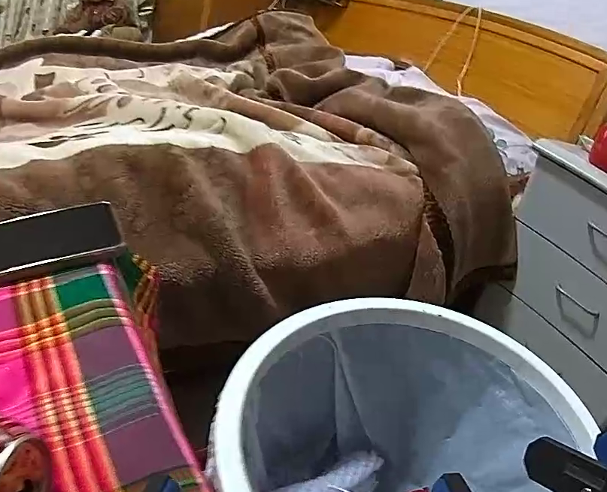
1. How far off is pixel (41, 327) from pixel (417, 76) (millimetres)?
About 1258 millimetres.
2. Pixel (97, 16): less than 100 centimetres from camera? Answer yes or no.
No.
